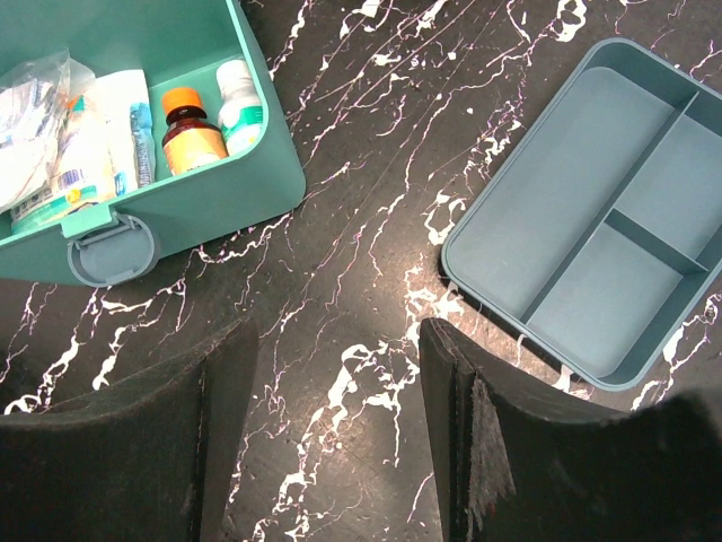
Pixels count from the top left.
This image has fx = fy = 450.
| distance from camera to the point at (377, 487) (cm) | 31.7 |
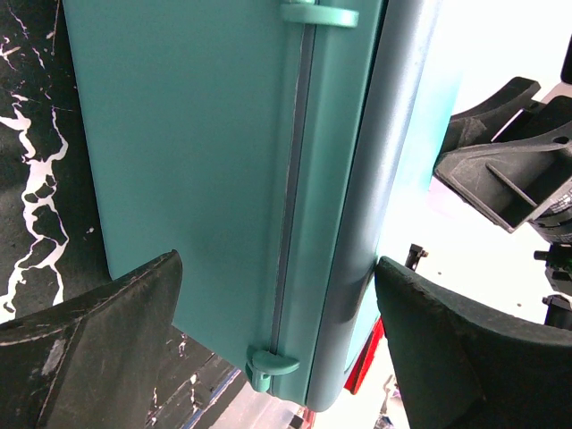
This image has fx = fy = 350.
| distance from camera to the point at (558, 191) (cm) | 22.7 |
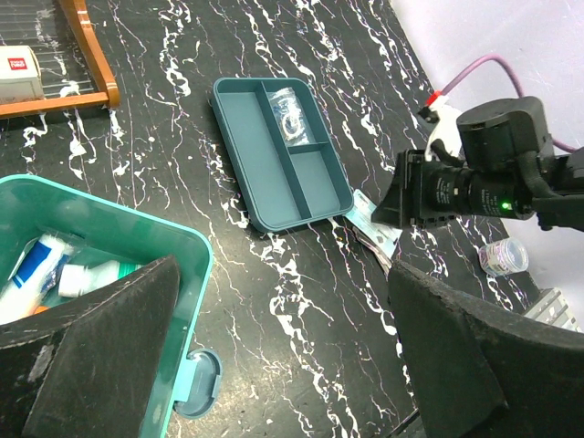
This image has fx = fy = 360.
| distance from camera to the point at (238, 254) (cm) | 42.8 |
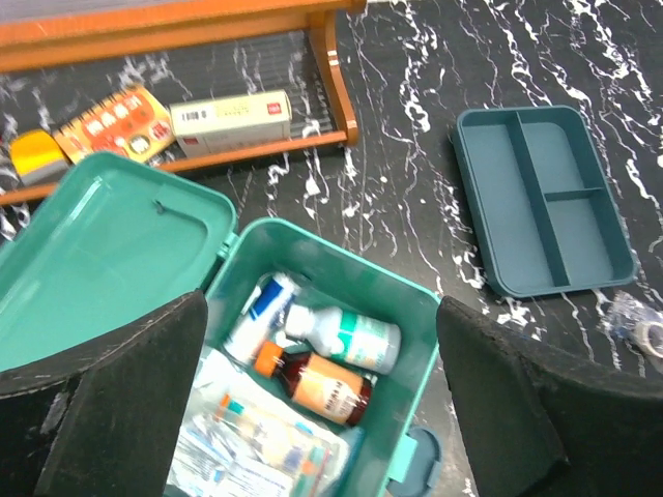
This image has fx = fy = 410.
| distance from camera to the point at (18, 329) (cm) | 30.9 |
